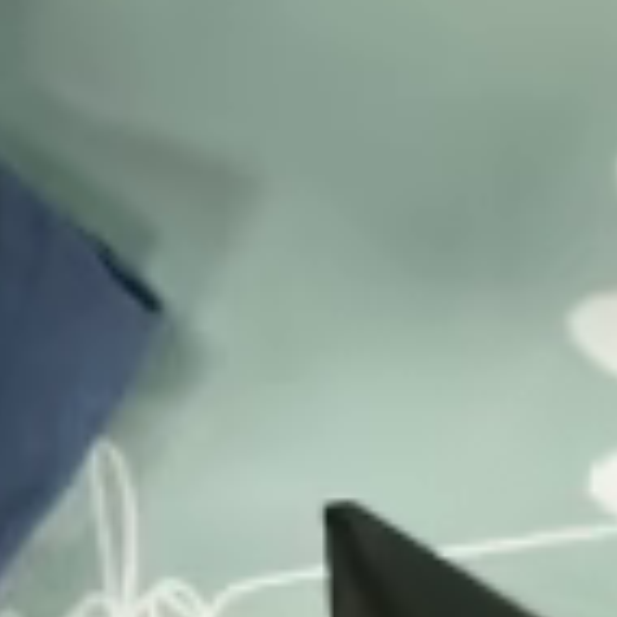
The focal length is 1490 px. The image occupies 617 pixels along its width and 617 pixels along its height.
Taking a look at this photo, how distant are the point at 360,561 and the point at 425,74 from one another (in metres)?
0.06

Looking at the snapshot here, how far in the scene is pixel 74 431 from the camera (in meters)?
0.24

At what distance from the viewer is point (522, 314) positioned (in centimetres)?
20.0

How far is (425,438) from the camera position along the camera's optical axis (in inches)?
8.41

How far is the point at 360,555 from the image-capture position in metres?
0.18

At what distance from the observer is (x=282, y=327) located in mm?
217

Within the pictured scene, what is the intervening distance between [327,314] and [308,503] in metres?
0.03

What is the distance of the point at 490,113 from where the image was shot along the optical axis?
19.1cm

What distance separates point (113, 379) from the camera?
0.758ft

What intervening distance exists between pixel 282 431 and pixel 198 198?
38mm

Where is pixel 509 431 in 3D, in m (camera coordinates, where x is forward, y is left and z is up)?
(0.207, -0.027, -0.017)

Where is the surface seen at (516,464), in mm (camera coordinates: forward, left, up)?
(209, -28, -21)

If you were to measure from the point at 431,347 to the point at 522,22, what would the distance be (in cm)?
4.7

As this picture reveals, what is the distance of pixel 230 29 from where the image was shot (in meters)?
0.20

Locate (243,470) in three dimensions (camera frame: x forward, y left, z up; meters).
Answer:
(0.230, 0.010, -0.025)

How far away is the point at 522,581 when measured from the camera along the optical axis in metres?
0.22

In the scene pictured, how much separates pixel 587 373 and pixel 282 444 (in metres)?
0.05

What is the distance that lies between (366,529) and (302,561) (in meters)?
0.05
